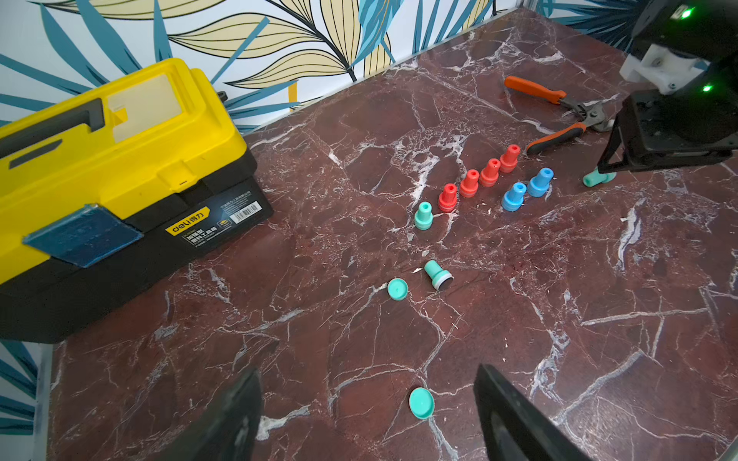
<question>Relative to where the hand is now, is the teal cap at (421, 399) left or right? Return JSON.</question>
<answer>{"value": "right"}</answer>
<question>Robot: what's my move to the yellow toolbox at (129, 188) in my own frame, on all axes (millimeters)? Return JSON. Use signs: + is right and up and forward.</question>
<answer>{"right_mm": -239, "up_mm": 6, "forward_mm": 186}</answer>
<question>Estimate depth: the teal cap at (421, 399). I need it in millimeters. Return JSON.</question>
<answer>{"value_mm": 283}</answer>
